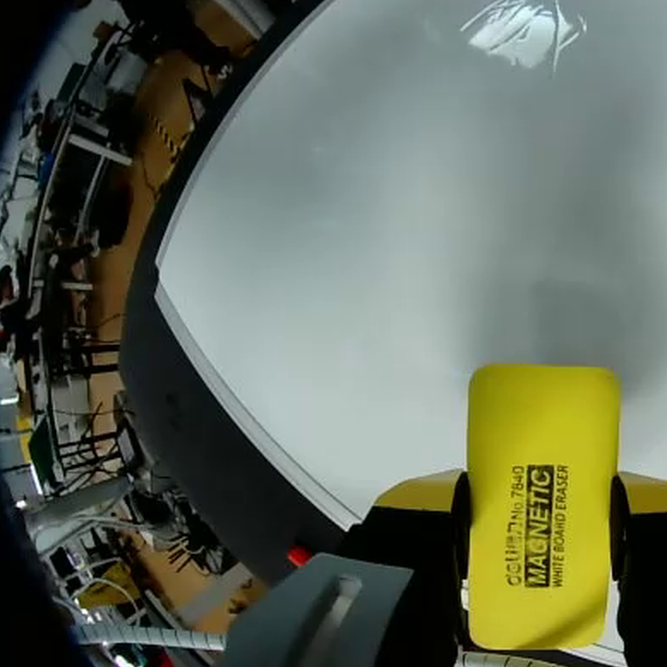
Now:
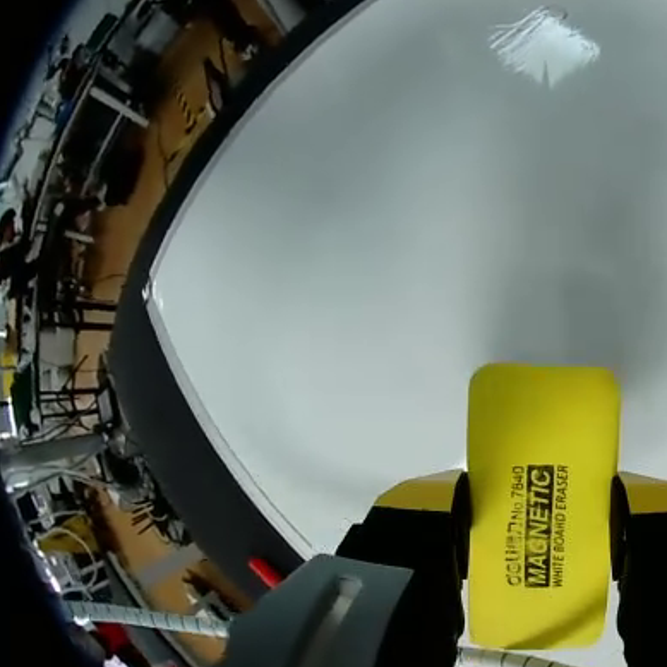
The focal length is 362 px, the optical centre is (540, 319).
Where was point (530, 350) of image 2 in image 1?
[589, 240]
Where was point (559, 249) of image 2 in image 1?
[600, 144]
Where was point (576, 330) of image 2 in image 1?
[631, 215]
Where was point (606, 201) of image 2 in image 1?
[635, 101]
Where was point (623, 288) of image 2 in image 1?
out of view
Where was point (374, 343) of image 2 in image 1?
[418, 260]
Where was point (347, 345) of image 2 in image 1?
[387, 269]
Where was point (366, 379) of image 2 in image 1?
[411, 301]
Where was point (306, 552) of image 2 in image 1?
hidden
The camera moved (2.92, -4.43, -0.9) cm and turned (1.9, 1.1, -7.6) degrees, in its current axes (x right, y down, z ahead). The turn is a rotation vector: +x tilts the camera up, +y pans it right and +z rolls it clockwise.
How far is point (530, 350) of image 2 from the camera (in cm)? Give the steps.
In image 1: (589, 240)
Lens distortion: small
Corrected for the turn = (589, 240) rotated by (-1.9, -1.1, 7.6) degrees = (591, 259)
Parallax in y = 259 − 350 = -91 px
Pixels from centre = 259 − 319 = -60 px
Depth = (focal length × move down − pixels from centre × move ahead) / parallax = (362 × (-4.43) − (-60) × (-0.9)) / (-91) = (-1603.66 − 54) / (-91) = -1657.66 / (-91) = 18.2 cm
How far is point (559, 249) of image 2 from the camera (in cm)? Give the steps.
In image 1: (600, 144)
Lens distortion: too large to triangulate
Depth by eye ≈ 18.1 cm
